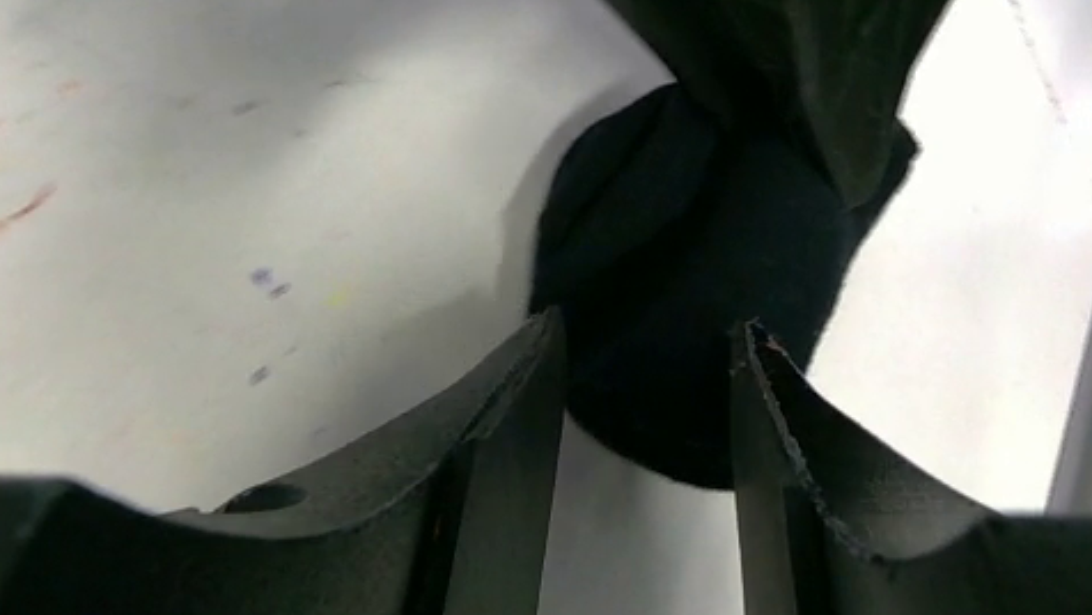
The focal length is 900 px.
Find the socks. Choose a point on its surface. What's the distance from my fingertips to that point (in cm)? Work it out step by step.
Where the fingertips would meet: at (646, 340), depth: about 14.9 cm
Socks: at (687, 262), depth: about 16.6 cm
Forward = object depth - fingertip depth = 16.6 - 14.9 = 1.7 cm
Right of the fingertips: about 0.7 cm
Down from the fingertips: about -1.2 cm
Straight-line distance = sqrt(forward^2 + right^2 + down^2) = sqrt(1.7^2 + 0.7^2 + (-1.2)^2) = 2.2 cm
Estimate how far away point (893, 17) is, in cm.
16.4
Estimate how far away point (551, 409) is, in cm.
13.3
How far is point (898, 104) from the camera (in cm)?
18.4
